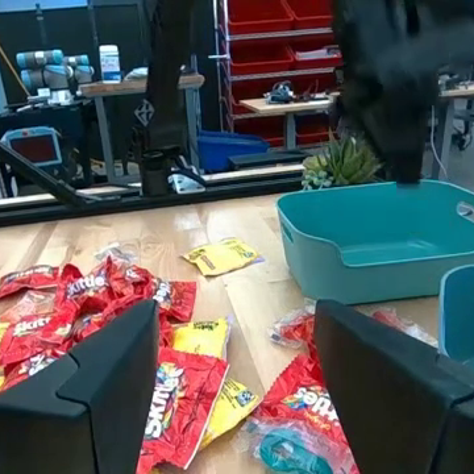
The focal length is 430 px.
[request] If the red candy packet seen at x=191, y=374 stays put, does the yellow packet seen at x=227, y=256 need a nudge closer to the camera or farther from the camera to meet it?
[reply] closer
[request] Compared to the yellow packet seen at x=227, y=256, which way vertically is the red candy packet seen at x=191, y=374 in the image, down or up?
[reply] down
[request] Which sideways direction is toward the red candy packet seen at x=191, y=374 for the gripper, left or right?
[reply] left
